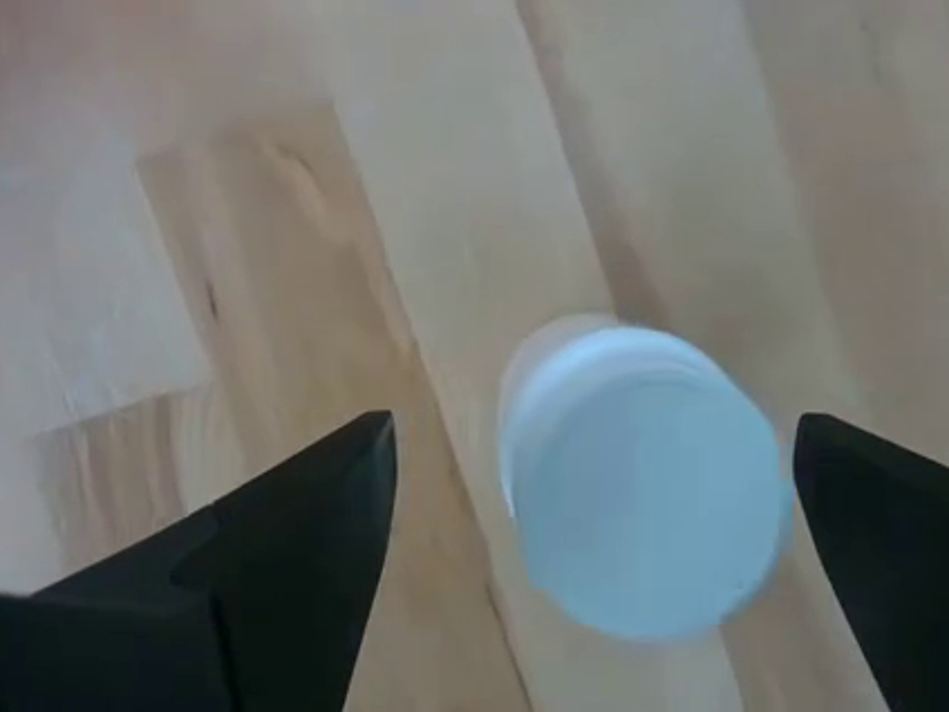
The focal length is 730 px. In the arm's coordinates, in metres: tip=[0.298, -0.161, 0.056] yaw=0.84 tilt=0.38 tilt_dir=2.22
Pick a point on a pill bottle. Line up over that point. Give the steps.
Pill bottle: pixel (645, 478)
Spot straight below the gripper: (601, 444)
Offset right in the image ≈ 0.005 m
Offset up in the image ≈ -0.004 m
Image right, in the arm's axes = (cos(yaw), sin(yaw)) = (cos(0.84), sin(0.84)) = (0.667, 0.745)
Image up, in the arm's axes = (-sin(yaw), cos(yaw)) = (-0.745, 0.667)
Move = offset right * image right + offset up * image up = 0.005 * (0.667, 0.745) + (-0.004) * (-0.745, 0.667) = (0.006, 0.001) m
New position = tip + move = (0.298, -0.161) + (0.006, 0.001) = (0.304, -0.160) m
Length of the move = sqrt(0.006^2 + 0.001^2) = 0.006 m
Lined up before the move (within 0.02 m)? 0.006 < 0.02, so yes
